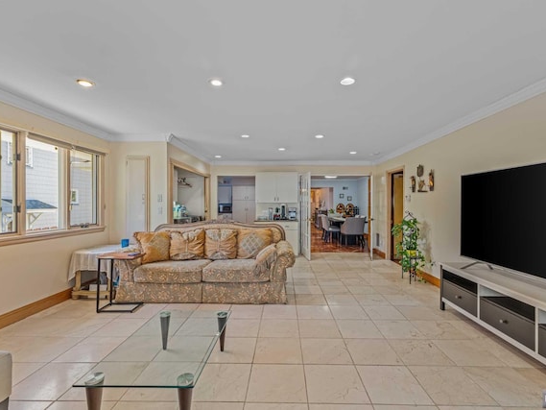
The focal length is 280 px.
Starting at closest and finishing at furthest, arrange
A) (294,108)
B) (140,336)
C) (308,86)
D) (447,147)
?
(140,336), (308,86), (294,108), (447,147)

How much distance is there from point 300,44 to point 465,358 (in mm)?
2751

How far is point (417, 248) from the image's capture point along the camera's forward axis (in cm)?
469

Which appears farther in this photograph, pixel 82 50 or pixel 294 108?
pixel 294 108

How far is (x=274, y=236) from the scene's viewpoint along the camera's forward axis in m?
4.27

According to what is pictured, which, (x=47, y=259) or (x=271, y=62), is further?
(x=47, y=259)

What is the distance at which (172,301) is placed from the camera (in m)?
3.54

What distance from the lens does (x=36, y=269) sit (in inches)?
128

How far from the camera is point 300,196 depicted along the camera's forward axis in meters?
7.05

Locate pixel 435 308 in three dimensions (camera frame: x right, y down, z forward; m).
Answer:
(1.96, 1.25, 3.33)

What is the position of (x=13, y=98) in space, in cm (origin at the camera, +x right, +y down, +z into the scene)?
(-265, -109, 294)

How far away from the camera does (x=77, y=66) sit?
2.29 m

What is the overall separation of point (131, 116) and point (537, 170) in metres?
4.25

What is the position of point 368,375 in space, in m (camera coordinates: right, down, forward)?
(0.71, 1.26, 2.04)

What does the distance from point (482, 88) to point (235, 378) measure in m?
3.28

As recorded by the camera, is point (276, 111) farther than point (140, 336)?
Yes

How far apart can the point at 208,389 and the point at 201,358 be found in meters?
0.32

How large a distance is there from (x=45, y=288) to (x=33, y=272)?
0.29 meters

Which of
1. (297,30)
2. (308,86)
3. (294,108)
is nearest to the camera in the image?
(297,30)

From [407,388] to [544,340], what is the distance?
1.04 m

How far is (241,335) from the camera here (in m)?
2.68

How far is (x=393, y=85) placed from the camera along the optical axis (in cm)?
255

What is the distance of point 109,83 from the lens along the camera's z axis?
2.60 m
